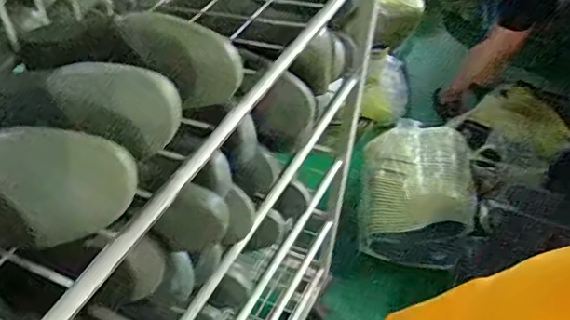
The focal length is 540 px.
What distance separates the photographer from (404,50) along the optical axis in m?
2.66

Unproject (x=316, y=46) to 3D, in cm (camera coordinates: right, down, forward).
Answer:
(4.3, -15.8, 74.3)

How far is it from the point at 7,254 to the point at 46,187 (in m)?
0.09

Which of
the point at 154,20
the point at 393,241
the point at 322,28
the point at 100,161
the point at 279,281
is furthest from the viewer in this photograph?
the point at 393,241

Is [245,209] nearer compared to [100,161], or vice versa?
[100,161]

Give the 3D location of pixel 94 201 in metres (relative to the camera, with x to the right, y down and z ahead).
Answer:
(-0.160, 0.035, 0.450)

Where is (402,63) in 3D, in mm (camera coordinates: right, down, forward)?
(550, -450, 2508)

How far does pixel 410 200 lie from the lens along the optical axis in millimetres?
1656

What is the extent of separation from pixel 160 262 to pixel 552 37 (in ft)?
6.99

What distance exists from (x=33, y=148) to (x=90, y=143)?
4.4 cm

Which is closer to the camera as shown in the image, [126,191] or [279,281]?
[126,191]

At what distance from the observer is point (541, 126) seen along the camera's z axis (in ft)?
6.94

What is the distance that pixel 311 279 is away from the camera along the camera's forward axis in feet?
5.11

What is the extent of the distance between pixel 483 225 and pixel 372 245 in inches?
15.28

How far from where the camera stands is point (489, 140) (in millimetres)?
2085

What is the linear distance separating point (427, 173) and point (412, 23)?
4.523 feet

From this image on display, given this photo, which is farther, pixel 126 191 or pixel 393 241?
pixel 393 241

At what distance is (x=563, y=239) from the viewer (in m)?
1.84

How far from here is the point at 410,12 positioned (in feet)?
9.09

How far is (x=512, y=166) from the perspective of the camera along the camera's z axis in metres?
2.02

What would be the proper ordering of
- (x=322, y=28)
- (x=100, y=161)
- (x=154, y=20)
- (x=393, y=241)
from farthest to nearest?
(x=393, y=241), (x=322, y=28), (x=154, y=20), (x=100, y=161)

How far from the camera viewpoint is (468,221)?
1.70m

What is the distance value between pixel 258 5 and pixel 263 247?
457 mm
